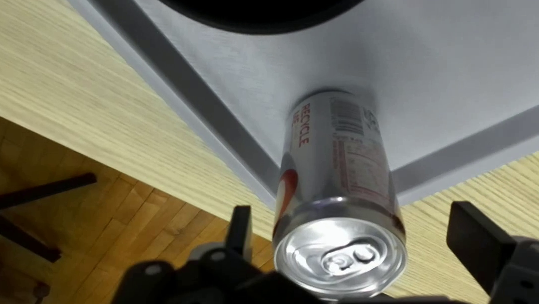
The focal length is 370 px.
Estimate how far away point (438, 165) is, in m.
0.24
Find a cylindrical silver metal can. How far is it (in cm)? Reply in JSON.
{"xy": [339, 231], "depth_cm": 14.1}
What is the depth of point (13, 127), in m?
1.12
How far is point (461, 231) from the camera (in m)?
0.15
